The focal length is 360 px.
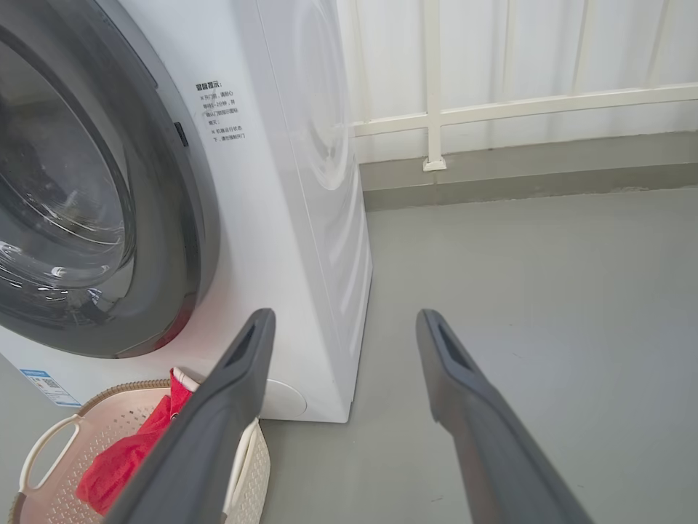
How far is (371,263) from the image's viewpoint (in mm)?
714

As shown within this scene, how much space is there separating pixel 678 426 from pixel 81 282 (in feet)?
2.349

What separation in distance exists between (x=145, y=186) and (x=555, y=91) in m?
0.956

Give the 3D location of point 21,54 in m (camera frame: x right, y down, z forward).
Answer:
(-0.252, -0.160, 0.251)

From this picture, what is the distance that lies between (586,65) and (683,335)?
648mm

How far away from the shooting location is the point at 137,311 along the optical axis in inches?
14.33

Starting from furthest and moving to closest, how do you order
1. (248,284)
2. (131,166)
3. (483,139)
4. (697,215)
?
(483,139)
(697,215)
(248,284)
(131,166)

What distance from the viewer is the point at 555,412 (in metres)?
0.456

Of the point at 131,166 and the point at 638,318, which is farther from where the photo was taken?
the point at 638,318

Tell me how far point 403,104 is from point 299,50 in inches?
23.38

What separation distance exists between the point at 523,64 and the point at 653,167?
0.378 metres

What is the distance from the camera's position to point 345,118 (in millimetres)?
541

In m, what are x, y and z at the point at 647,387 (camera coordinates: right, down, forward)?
(0.386, 0.162, 0.460)

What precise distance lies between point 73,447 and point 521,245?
0.834 metres

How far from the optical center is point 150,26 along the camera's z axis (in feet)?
0.814

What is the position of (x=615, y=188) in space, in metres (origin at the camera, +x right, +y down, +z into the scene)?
(0.625, -0.173, 0.840)

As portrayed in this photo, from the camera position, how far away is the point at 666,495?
35.7cm

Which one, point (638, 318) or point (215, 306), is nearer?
point (215, 306)

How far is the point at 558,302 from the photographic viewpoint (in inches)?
24.12

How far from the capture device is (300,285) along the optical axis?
1.166ft

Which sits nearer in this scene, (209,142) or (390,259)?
(209,142)

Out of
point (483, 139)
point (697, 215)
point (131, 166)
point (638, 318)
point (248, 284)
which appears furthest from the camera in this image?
point (483, 139)

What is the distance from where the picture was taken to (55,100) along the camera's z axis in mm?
288
